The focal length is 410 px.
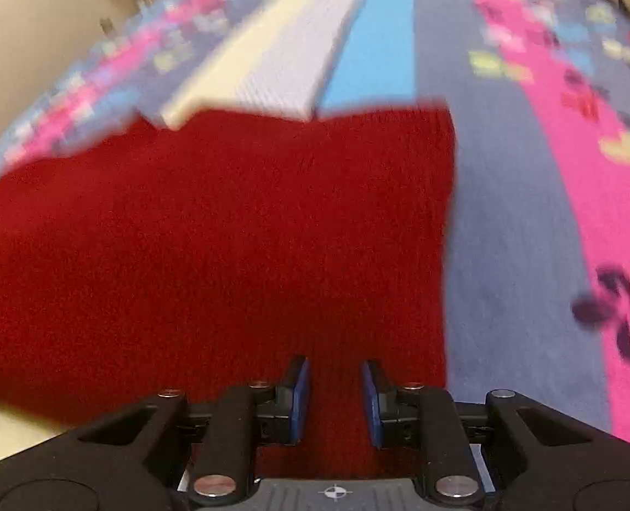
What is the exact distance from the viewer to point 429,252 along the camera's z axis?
19.5cm

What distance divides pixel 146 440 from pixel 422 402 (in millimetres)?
60

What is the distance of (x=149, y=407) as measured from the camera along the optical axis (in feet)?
0.271

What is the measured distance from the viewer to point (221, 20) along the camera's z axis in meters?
0.718

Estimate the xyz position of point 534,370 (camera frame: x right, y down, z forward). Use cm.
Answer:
(12.0, 6.2, 19.6)

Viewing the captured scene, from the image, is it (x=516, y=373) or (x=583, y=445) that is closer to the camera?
(x=583, y=445)

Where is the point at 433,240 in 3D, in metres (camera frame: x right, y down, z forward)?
(0.059, -0.008, 0.199)

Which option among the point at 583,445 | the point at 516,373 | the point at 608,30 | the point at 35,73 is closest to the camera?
the point at 583,445

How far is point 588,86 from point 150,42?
0.790m

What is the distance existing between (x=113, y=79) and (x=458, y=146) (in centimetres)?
61.6

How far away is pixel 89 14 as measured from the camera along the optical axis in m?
1.621

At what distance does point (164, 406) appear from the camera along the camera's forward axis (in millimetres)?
83

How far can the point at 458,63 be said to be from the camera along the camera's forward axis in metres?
0.436

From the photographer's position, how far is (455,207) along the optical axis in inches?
11.03

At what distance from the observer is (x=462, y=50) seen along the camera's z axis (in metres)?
0.463

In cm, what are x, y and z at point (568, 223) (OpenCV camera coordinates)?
(18.1, -2.5, 25.5)

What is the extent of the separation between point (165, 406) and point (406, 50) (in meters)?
0.515

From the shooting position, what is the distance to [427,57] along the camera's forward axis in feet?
1.494

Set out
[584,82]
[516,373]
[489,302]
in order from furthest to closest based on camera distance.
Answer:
[584,82] → [489,302] → [516,373]

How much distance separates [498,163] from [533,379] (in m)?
0.185

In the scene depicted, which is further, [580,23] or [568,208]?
[580,23]

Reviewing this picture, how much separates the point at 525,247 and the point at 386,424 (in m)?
0.205

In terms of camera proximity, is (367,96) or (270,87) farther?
(270,87)
